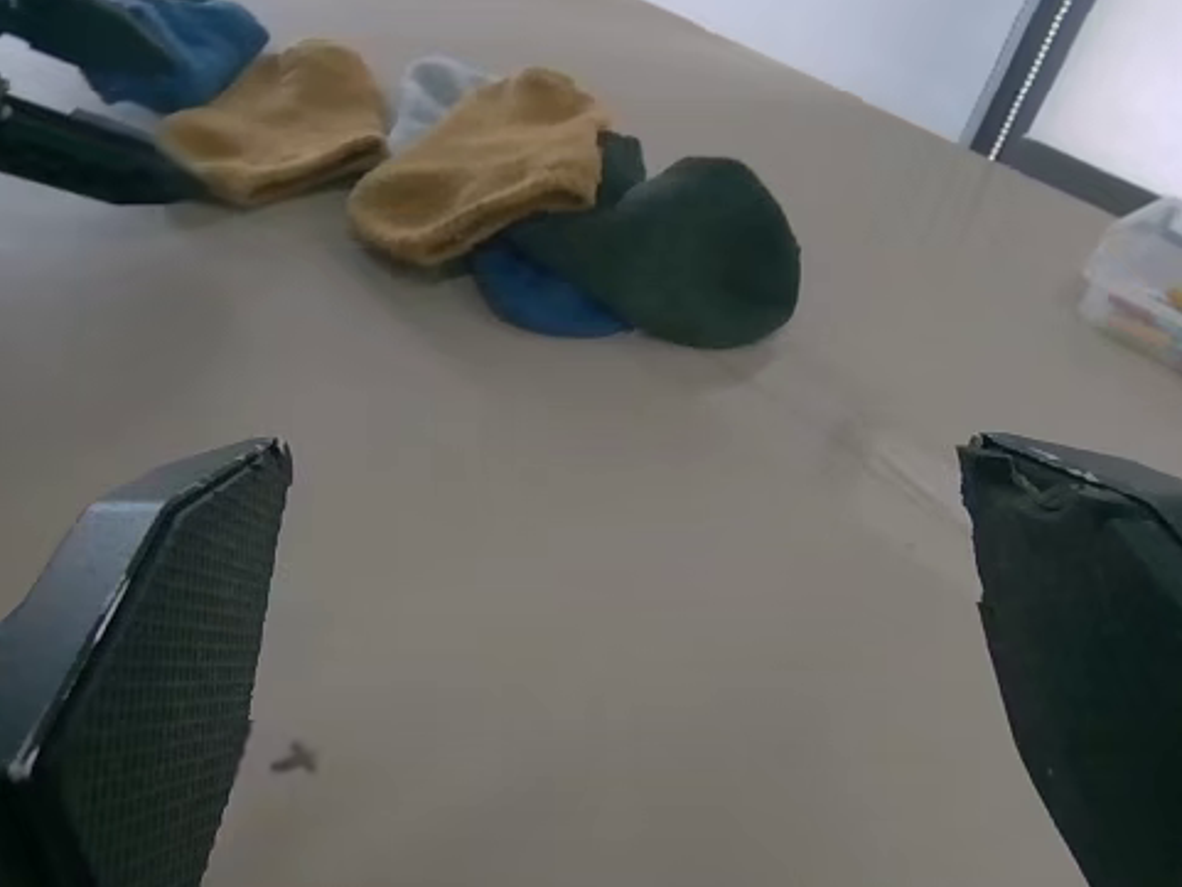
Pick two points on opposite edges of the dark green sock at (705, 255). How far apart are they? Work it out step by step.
Real size: about 8.6 cm
Edge pixels: (602, 189), (792, 311)
Size in the image = sqrt((792 - 602)^2 + (311 - 189)^2) = 226 px
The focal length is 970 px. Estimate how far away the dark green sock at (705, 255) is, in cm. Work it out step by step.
Depth = focal length * real size / size in the image = 970 * 8.6 / 226 = 36.9 cm
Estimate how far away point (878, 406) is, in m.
0.357
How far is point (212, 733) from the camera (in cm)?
7.8
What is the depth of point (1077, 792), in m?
0.076
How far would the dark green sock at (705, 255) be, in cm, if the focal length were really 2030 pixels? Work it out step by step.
Depth = focal length * real size / size in the image = 2030 * 8.6 / 226 = 77.2 cm
